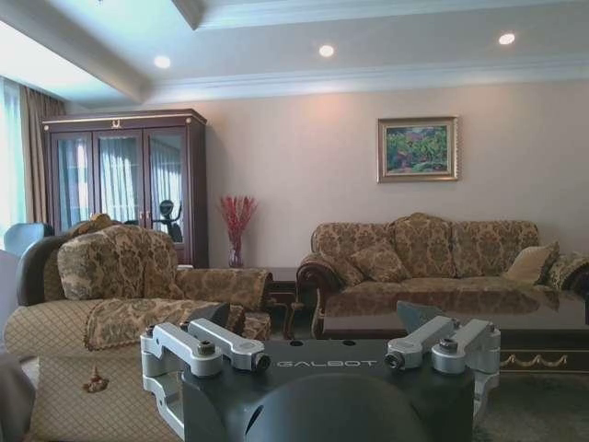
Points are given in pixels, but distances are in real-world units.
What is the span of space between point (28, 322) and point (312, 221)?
263.5 cm

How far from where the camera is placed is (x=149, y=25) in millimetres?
2738

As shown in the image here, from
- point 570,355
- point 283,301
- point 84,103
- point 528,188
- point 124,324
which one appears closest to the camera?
point 124,324

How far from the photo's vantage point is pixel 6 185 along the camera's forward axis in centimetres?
332.4

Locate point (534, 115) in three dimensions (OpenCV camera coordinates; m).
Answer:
(2.332, -1.082, 3.504)

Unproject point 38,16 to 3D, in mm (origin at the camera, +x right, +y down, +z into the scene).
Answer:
(-1804, -1475, 2523)

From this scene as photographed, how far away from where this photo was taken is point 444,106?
3.58m

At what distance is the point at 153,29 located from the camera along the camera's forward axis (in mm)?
2799

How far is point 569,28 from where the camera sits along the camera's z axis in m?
2.93

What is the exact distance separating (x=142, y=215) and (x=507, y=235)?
3.39m

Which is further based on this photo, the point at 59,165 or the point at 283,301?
the point at 59,165

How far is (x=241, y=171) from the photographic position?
12.431 ft

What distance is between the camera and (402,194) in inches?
143.34

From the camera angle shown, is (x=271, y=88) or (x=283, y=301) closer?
(x=283, y=301)

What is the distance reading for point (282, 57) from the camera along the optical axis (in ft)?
10.96

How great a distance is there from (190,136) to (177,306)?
233.7 centimetres

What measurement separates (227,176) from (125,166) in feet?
3.25
